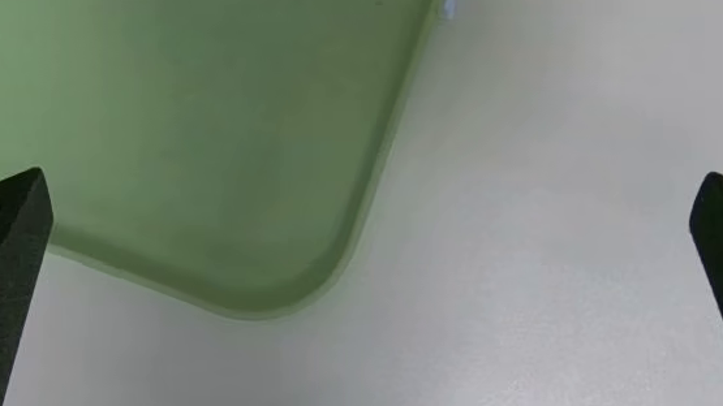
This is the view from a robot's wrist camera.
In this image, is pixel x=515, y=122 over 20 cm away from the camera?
yep
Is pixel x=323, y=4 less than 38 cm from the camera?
yep
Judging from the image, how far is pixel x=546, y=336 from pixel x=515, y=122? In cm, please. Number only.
6.9
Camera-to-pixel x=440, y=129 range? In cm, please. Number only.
27.2
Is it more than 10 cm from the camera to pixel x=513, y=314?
yep
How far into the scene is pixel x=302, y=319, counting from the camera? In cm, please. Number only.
27.9
